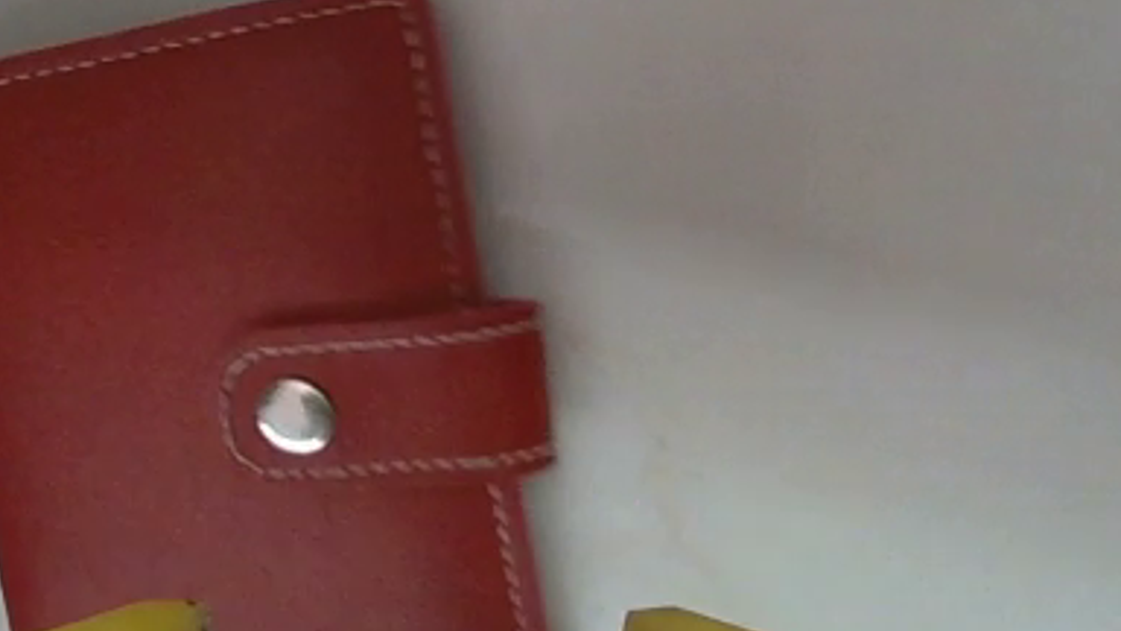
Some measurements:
Can I get the width of the silver snap? No need to be exact.
1 cm.
How far is it from the silver snap at (293, 416) over to the red cover at (194, 211)? No need to be exact.
3 cm.
How far is the red cover from me, looking through this camera? No need to be exact.
15 cm.
Find the distance between the silver snap and the camera. No need to be exact.
15 cm.
